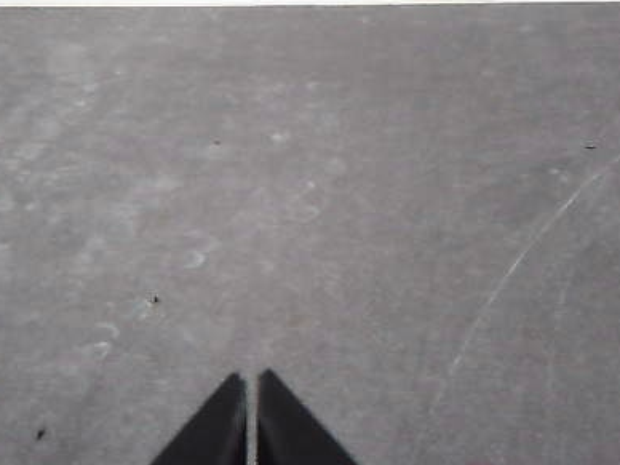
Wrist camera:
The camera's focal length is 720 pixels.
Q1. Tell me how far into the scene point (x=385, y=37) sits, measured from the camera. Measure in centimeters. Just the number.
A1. 61.3

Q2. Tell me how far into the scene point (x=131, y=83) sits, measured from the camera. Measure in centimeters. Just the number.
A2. 53.4

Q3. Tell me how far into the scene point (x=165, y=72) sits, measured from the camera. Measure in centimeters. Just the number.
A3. 55.2

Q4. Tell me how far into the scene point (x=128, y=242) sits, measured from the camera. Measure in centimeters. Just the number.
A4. 36.3

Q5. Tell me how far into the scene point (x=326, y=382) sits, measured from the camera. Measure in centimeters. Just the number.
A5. 28.6

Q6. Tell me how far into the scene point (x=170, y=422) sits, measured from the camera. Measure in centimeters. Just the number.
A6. 26.6

